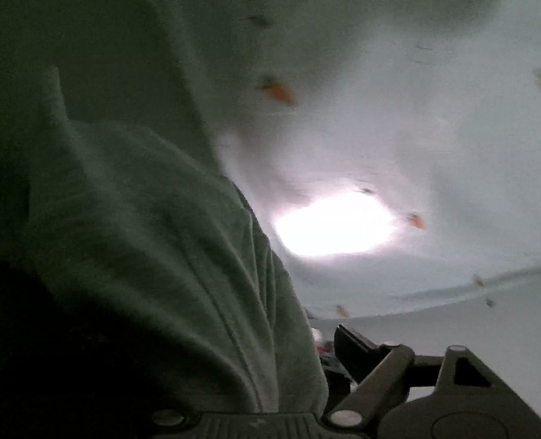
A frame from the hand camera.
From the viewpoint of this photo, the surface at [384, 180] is 0.623 metres away.
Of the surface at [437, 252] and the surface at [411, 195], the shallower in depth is the surface at [411, 195].
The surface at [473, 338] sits 0.899 metres from the camera.
